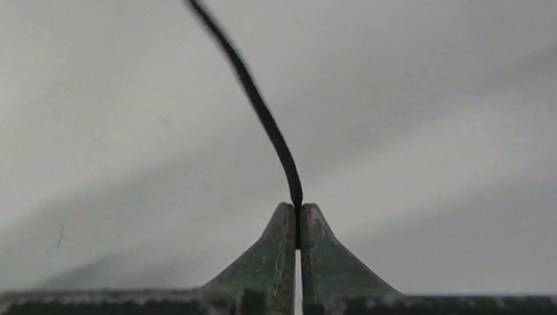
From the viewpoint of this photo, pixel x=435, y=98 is 27.7 centimeters away.
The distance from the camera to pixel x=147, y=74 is 26.3 centimeters.
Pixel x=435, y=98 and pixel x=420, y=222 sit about 8.3 centimeters from each other.
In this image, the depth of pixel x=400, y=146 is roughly 28.3 centimeters.
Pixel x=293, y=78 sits 26.9 centimeters from the camera.
